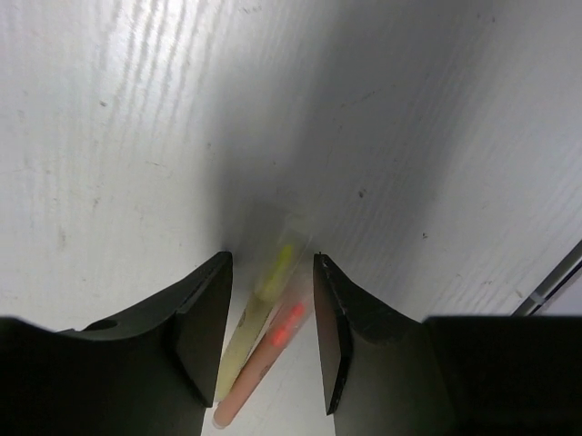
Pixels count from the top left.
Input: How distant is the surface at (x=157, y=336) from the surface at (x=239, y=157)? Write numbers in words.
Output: eight centimetres
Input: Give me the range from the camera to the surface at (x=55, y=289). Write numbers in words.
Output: sixteen centimetres
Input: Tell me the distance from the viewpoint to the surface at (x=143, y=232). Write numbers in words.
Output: fourteen centimetres
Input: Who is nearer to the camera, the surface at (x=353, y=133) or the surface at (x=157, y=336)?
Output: the surface at (x=157, y=336)
